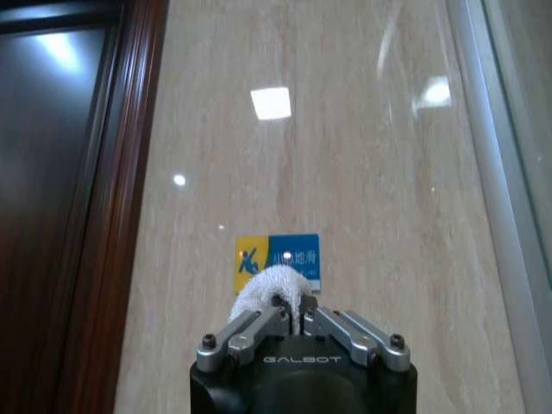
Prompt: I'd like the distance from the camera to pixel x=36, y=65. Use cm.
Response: Roughly 68.3cm.

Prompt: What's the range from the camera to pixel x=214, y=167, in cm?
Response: Maybe 43.0cm.

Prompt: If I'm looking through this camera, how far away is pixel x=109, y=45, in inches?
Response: 25.9in, roughly.

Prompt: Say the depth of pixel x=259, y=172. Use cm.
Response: Pixel x=259, y=172 sits about 41.6cm away.

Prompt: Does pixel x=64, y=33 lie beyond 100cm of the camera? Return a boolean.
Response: False

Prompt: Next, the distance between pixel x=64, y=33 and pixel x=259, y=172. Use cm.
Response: It comes to 65.4cm.

